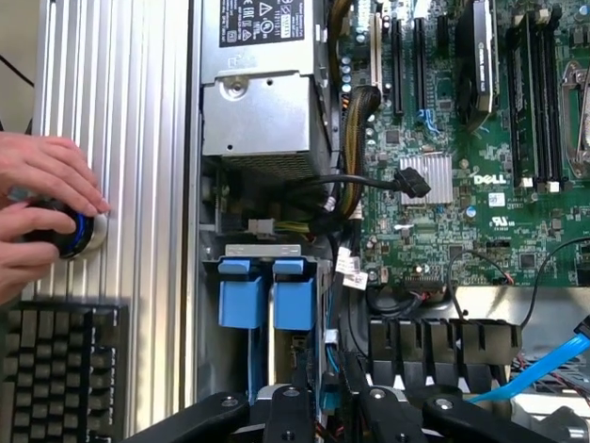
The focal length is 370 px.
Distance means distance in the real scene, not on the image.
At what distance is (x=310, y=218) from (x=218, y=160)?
13.3 cm

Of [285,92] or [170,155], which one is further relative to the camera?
[170,155]

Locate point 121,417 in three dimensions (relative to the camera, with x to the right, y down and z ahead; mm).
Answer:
(-178, 200, 374)

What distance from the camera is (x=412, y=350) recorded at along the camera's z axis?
0.25 m

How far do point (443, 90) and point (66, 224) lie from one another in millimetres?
379

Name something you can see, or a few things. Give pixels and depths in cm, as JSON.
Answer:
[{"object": "keyboard", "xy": [55, 371], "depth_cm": 36.1}]

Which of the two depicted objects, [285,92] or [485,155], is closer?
[285,92]

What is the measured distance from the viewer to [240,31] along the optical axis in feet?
0.71

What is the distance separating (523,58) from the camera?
31.4cm

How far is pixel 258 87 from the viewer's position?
0.21 meters

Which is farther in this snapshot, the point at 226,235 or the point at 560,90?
the point at 560,90

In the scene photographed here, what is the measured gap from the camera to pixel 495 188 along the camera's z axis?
1.069 ft

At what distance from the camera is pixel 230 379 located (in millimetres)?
264

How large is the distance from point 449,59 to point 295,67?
20.5 centimetres

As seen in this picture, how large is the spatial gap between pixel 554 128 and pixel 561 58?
6.6 centimetres

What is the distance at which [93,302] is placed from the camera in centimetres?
40.1

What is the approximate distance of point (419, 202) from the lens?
0.33m

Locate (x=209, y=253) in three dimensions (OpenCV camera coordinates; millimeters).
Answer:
(-54, 20, 233)
